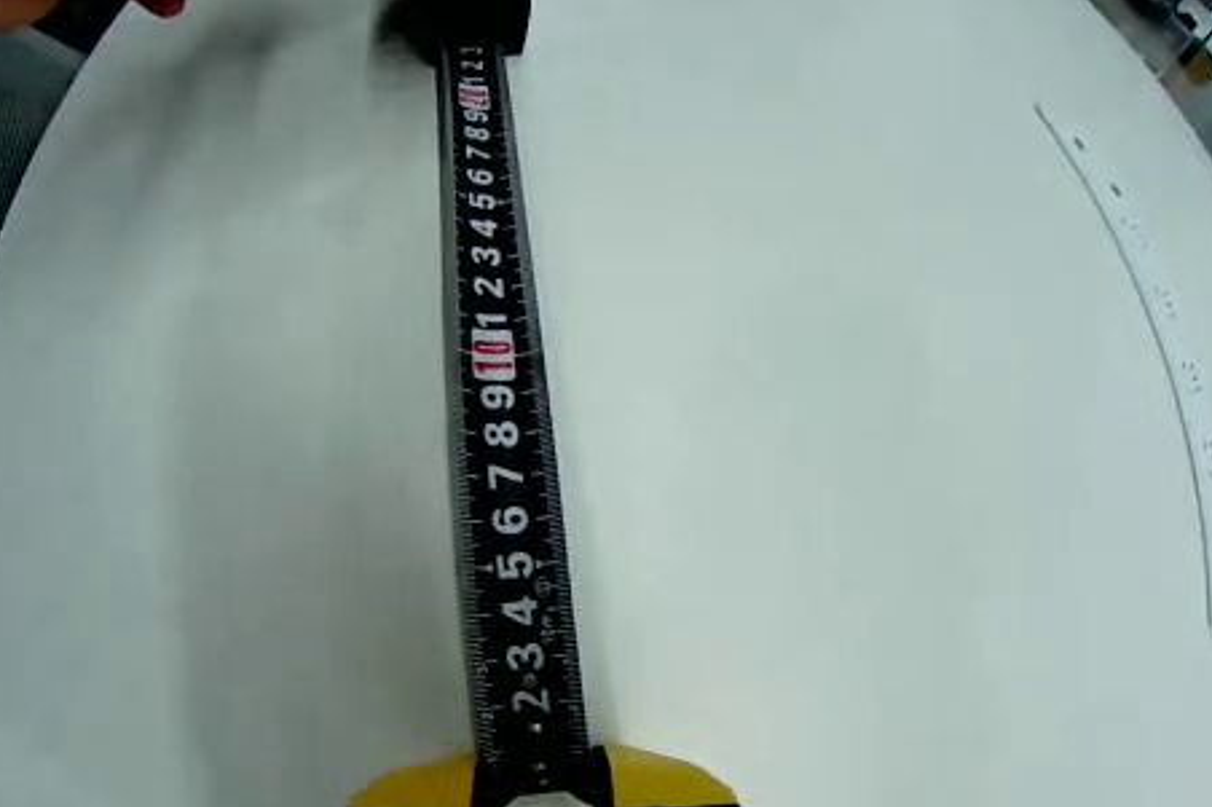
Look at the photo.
need width of the tape measure @ (513,553)
Answer: 2.2 cm
